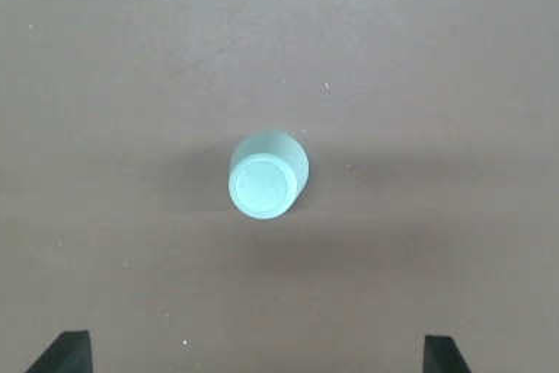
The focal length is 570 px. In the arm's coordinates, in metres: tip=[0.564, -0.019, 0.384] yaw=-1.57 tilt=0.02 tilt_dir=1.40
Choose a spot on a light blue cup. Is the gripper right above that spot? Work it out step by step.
Light blue cup: pixel (270, 169)
Going straight down, the gripper lands at: (291, 174)
Offset right in the picture ≈ -0.018 m
Offset up in the picture ≈ 0.005 m
Picture right, in the arm's axes = (cos(yaw), sin(yaw)) = (cos(-1.57), sin(-1.57)) = (0.001, -1.000)
Picture up, in the arm's axes = (-sin(yaw), cos(yaw)) = (1.000, 0.001)
Move = offset right × picture right + offset up × picture up = -0.018 × (0.001, -1.000) + 0.005 × (1.000, 0.001) = (0.005, 0.018) m
Target = tip + move = (0.564, -0.019) + (0.005, 0.018) = (0.569, -0.001) m
Distance to move = √(0.005² + 0.018²) = 0.019 m
Lined up (within 0.02 m)? 0.019 < 0.02, so yes
